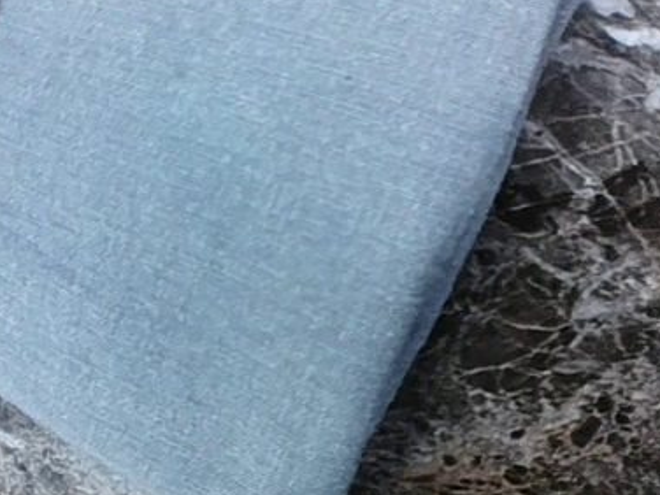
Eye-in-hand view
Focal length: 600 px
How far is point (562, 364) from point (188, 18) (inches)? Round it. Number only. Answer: 3
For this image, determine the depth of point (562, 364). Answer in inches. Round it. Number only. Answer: 4
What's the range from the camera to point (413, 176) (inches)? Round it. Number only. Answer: 3
